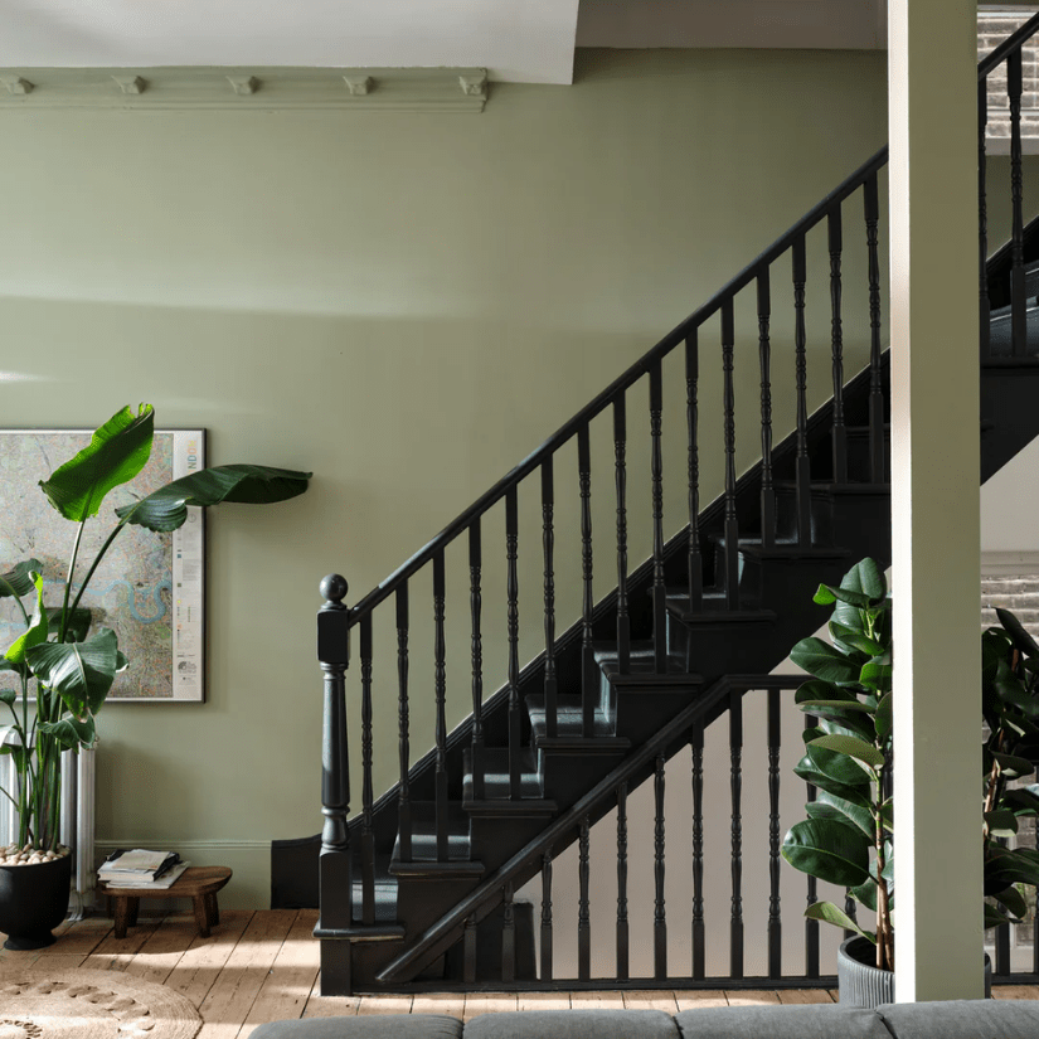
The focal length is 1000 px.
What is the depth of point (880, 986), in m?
2.434
